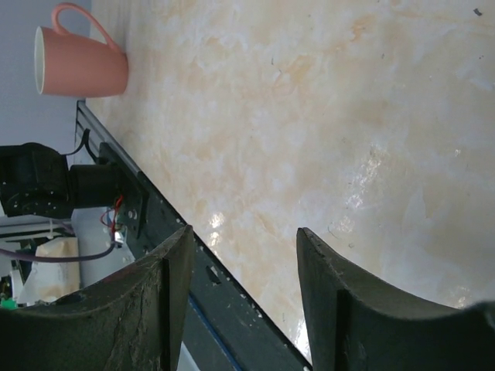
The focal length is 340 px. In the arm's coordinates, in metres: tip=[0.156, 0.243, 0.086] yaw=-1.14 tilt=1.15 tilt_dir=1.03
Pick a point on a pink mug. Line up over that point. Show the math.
Pink mug: pixel (81, 65)
Spot straight below the gripper: (348, 221)
Offset right in the image ≈ -0.344 m
Offset up in the image ≈ 0.169 m
Image right, in the arm's axes = (cos(yaw), sin(yaw)) = (cos(-1.14), sin(-1.14)) = (0.418, -0.909)
Image up, in the arm's axes = (-sin(yaw), cos(yaw)) = (0.909, 0.418)
Move = offset right × image right + offset up × image up = -0.344 × (0.418, -0.909) + 0.169 × (0.909, 0.418) = (0.010, 0.383) m
Goal = tip + move = (0.156, 0.243) + (0.010, 0.383) = (0.166, 0.626) m
Length of the move = √(0.010² + 0.383²) = 0.383 m
Lined up to begin with (within 0.02 m)? 0.383 ≥ 0.02, so no
